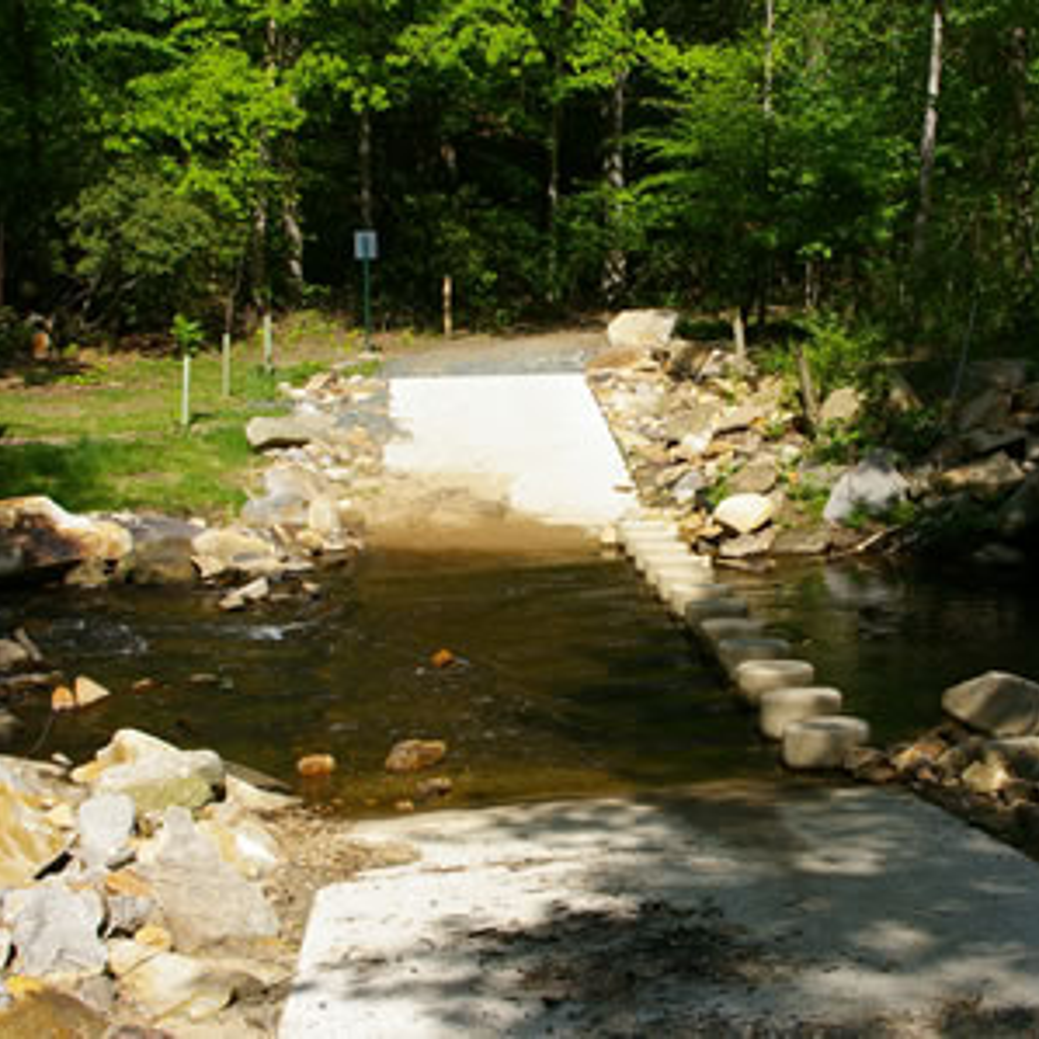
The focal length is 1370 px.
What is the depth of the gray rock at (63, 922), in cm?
406.6
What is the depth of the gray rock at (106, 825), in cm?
487.9
